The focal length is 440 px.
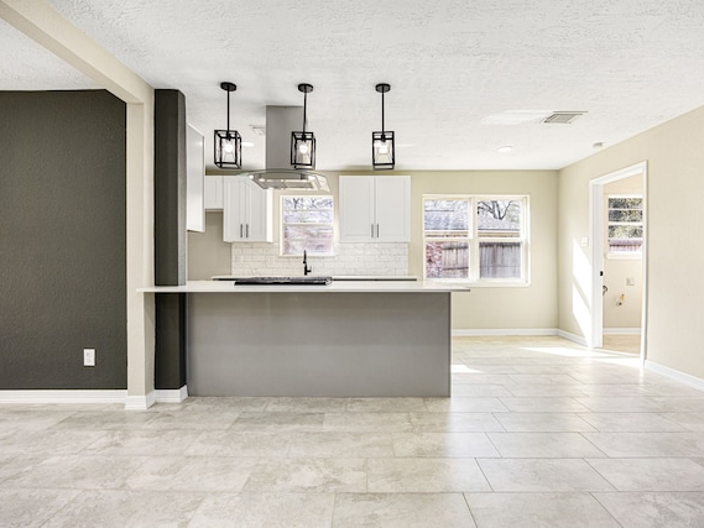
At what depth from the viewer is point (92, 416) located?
318 centimetres

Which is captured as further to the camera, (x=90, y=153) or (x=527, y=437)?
(x=90, y=153)

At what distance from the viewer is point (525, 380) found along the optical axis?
4.00 metres

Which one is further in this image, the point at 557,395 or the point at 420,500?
the point at 557,395

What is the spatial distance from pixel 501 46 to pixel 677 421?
2771 mm

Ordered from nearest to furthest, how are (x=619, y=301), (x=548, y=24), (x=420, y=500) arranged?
(x=420, y=500)
(x=548, y=24)
(x=619, y=301)

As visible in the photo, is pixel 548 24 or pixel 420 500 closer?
pixel 420 500

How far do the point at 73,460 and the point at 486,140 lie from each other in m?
4.59

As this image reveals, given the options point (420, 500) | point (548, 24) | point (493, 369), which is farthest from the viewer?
point (493, 369)

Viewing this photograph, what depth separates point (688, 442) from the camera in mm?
2592

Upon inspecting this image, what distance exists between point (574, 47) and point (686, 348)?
9.53 ft

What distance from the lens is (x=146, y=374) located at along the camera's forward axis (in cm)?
336

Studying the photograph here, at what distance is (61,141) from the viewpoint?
11.4ft

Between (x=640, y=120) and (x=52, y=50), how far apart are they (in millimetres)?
4721

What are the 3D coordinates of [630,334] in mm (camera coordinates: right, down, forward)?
(4127, 1044, 6364)

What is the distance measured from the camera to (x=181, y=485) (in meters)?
2.15

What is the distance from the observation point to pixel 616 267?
20.9ft

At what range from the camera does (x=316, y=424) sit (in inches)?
116

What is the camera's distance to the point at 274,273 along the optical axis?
21.2 feet

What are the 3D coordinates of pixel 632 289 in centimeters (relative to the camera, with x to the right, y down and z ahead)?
(416, 38, 636)

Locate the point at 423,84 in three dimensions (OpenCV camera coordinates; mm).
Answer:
(551, -1371, 3323)

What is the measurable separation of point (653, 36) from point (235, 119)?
3323 mm

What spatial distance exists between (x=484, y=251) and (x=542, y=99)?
322 centimetres
